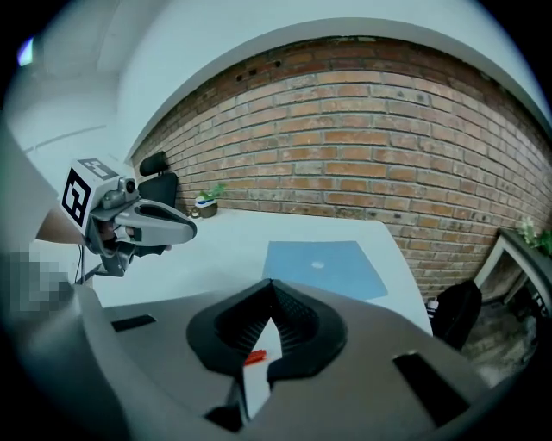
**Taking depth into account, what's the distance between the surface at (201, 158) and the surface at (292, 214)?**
654 millimetres.

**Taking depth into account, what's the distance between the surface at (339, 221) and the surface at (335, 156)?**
247 millimetres.

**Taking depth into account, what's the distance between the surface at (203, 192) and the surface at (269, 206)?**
313 millimetres.

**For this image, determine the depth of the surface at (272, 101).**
437 millimetres.

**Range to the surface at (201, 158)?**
717 millimetres.

